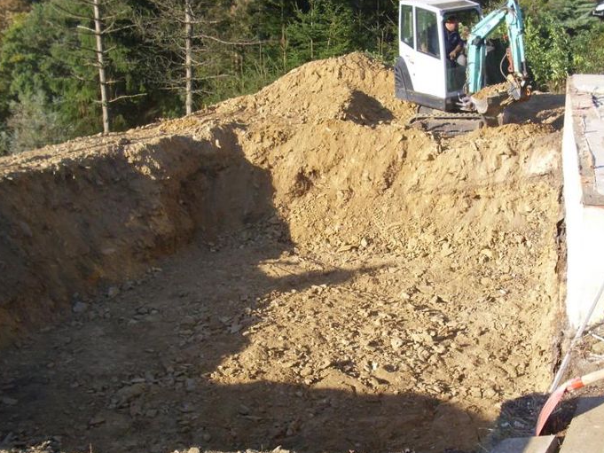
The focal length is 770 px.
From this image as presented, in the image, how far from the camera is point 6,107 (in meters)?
30.8

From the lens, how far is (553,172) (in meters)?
10.9

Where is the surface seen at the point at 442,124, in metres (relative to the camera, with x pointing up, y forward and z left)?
(1.66, 12.57, -2.29)

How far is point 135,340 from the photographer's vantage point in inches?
347

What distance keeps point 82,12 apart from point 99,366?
17.8 m

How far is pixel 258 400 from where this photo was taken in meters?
7.71

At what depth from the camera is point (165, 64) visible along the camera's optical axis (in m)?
23.1

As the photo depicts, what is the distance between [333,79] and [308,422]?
8745mm

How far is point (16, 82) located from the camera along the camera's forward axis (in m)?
28.6

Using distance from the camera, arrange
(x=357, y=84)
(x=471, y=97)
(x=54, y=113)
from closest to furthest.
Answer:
(x=471, y=97), (x=357, y=84), (x=54, y=113)

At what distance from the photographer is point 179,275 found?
1053 centimetres

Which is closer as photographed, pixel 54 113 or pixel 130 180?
pixel 130 180

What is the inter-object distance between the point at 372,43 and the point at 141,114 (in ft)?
25.8

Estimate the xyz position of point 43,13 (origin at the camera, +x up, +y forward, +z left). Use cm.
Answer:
(719, 2660, 871)

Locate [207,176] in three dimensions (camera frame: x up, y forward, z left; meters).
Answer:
(0.76, 12.00, 1.46)

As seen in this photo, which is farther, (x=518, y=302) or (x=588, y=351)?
(x=518, y=302)

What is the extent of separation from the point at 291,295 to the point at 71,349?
2.76 m

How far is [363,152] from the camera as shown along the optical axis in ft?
39.4

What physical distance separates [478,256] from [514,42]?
12.6 feet

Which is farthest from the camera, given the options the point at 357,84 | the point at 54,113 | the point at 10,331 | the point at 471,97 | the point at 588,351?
the point at 54,113

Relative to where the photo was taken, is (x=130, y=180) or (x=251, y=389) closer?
(x=251, y=389)

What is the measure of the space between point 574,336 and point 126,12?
1859cm

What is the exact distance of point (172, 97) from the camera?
81.2 feet
